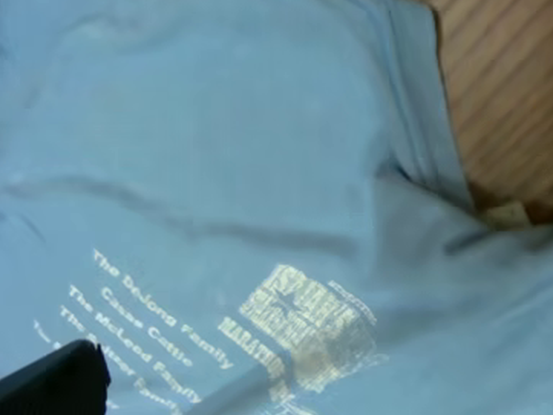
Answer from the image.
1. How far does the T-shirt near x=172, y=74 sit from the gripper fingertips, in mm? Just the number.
208
